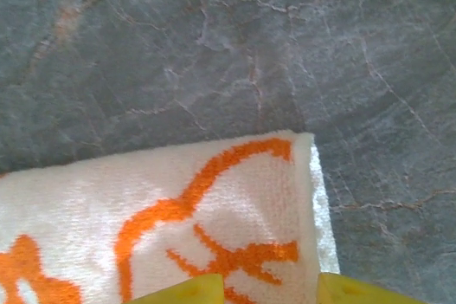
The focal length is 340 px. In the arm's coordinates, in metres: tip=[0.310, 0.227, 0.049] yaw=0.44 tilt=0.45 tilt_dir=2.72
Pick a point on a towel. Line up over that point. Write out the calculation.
Towel: at (89, 236)
Going straight down, the gripper lands at: (286, 265)
Gap right in the picture ≈ -0.077 m
Gap up in the picture ≈ 0.003 m
Picture right, in the arm's axes = (cos(yaw), sin(yaw)) = (cos(0.44), sin(0.44)) = (0.905, 0.426)
Picture up, in the arm's axes = (-sin(yaw), cos(yaw)) = (-0.426, 0.905)
Move = gap right × picture right + gap up × picture up = -0.077 × (0.905, 0.426) + 0.003 × (-0.426, 0.905) = (-0.071, -0.030) m
Target = tip + move = (0.310, 0.227) + (-0.071, -0.030) = (0.239, 0.197) m
Distance to move = √((-0.071)² + (-0.030)²) = 0.077 m
Already lined up (within 0.02 m)? 0.077 ≥ 0.02, so no
